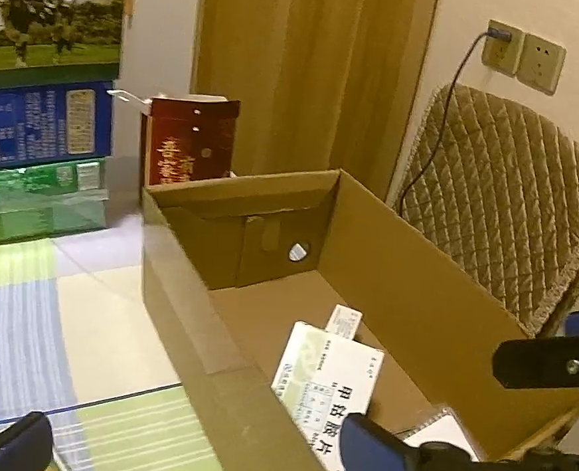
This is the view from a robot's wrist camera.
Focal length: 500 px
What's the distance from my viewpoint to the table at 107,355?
About 41.1 centimetres.
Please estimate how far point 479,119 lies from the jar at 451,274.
Jar not found.
